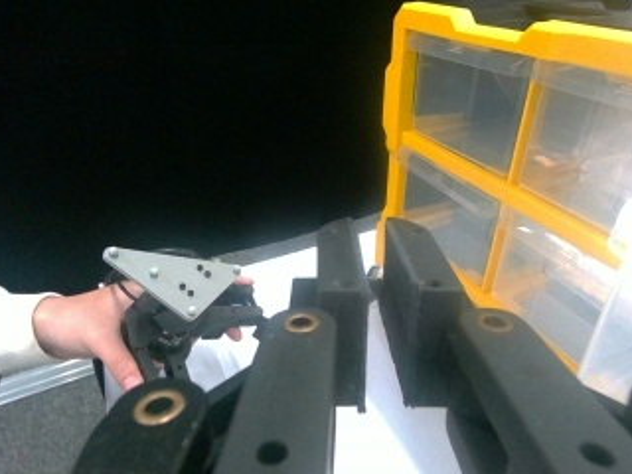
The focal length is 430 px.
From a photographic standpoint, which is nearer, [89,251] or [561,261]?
[561,261]

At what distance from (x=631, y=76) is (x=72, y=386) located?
4.581 feet

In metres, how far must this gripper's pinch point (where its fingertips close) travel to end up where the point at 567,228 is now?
0.194

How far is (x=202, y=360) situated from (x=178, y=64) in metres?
0.733

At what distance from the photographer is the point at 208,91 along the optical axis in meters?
0.992

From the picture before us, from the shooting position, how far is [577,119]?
0.232 metres

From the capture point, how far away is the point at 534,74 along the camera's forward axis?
23.6 cm

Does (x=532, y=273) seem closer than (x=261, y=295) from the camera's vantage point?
Yes

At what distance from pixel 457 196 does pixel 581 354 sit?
135mm

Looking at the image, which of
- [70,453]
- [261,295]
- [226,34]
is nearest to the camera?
[261,295]

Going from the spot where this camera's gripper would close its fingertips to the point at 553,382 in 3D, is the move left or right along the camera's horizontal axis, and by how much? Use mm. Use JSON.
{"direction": "right", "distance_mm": 20}

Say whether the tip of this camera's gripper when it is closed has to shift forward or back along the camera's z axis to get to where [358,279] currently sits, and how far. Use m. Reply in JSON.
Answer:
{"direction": "back", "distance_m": 0.027}

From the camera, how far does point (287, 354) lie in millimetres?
65

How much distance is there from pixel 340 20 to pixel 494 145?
2.871 ft

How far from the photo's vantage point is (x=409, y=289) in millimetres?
82

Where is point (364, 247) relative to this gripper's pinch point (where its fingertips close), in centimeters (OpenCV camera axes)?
(5.4, 0.7, 47.7)

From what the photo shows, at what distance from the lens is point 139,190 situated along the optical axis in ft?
3.411

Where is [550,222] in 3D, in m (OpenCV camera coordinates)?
(0.144, -0.009, 0.259)

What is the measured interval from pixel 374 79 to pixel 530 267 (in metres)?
0.951

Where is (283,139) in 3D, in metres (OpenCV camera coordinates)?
(-0.084, -0.254, 1.118)

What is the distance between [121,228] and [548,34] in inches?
41.16

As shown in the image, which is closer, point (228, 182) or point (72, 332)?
point (72, 332)

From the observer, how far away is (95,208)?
1.021m

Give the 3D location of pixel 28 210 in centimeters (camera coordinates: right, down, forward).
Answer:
(-63.6, -5.9, 96.4)

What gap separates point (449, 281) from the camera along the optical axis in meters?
0.079

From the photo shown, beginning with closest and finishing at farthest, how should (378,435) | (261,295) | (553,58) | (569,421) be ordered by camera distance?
(569,421)
(553,58)
(378,435)
(261,295)

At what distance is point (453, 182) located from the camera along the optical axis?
0.328 meters
